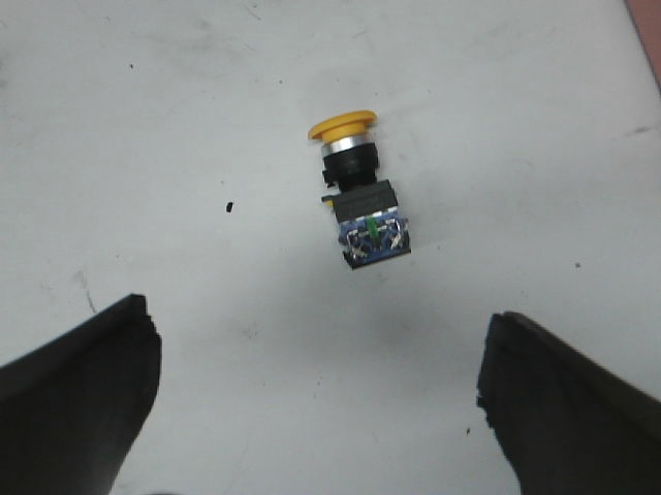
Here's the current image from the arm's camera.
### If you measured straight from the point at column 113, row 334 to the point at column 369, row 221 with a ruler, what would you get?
Approximately 17.5 centimetres.

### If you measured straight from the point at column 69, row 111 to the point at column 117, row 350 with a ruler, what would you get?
Approximately 24.6 centimetres.

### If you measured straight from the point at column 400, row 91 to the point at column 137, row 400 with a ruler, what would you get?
Approximately 22.9 centimetres.

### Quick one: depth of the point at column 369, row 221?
25.5 centimetres.

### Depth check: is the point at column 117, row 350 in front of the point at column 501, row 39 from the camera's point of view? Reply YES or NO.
YES

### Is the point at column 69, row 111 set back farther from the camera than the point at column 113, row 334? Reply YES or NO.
YES

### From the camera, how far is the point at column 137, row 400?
Looks like 10.3 centimetres.

